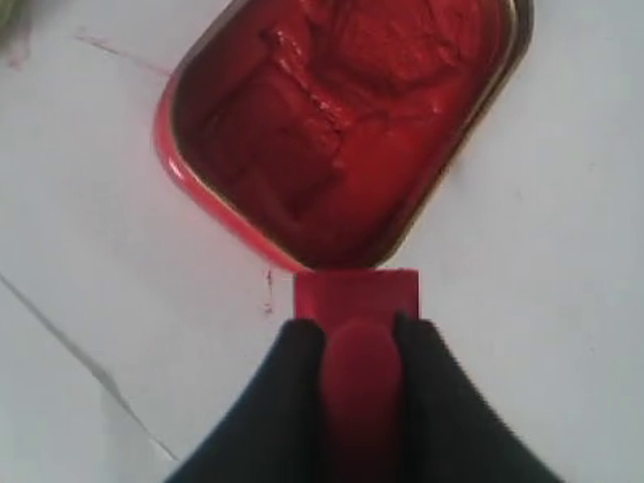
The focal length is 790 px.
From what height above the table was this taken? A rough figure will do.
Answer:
It's 22cm up.
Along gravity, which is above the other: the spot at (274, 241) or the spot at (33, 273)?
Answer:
The spot at (274, 241) is higher.
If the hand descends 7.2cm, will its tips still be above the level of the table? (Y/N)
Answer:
Y
